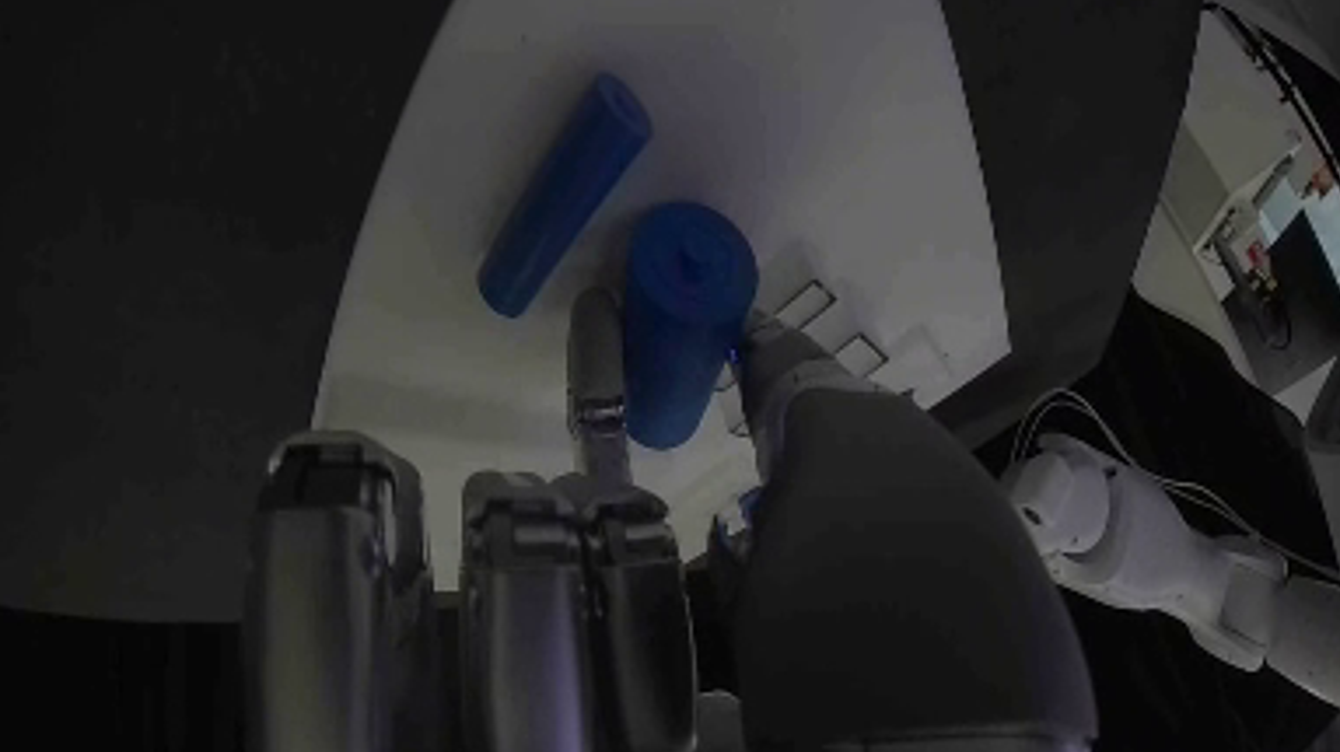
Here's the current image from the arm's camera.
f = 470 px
Estimate the physical length of the blue cylinder from the picture. (in cm)
roughly 5.0 centimetres

